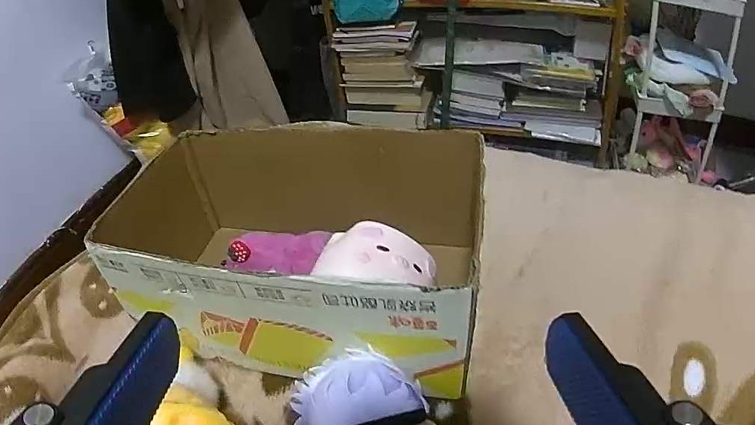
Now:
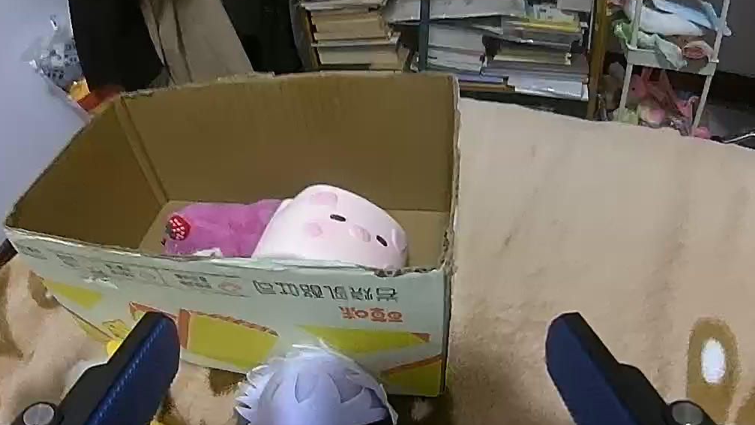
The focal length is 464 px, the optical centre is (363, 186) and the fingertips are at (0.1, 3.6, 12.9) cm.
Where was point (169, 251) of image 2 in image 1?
[237, 270]
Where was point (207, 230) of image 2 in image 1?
[264, 255]
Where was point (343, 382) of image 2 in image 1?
[386, 378]
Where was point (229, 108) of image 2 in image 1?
[286, 150]
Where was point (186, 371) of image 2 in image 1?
[240, 375]
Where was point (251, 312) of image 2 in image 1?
[314, 321]
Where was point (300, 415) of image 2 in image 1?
[349, 405]
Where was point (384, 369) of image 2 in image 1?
[417, 371]
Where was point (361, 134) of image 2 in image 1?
[399, 179]
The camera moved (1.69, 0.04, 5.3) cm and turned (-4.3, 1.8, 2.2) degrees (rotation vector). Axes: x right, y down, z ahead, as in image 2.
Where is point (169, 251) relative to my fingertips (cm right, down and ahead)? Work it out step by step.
In image 1: (237, 270)
Lens distortion: too large to triangulate
Depth ≈ 28.2 cm
Right of the camera ≈ -12.7 cm
Down from the camera ≈ 4.3 cm
Offset = (right, down, depth) - fingertips = (-12.7, 4.3, 28.2) - (0.1, 3.6, 12.9) = (-12.8, 0.7, 15.3) cm
Between the fingers? no
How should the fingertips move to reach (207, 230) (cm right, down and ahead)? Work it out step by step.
In image 1: (264, 255)
Lens distortion: too large to triangulate
Depth ≈ 27.8 cm
Right of the camera ≈ -9.8 cm
Down from the camera ≈ 2.8 cm
Offset = (right, down, depth) - fingertips = (-9.8, 2.8, 27.8) - (0.1, 3.6, 12.9) = (-9.9, -0.8, 14.9) cm
Between the fingers? no
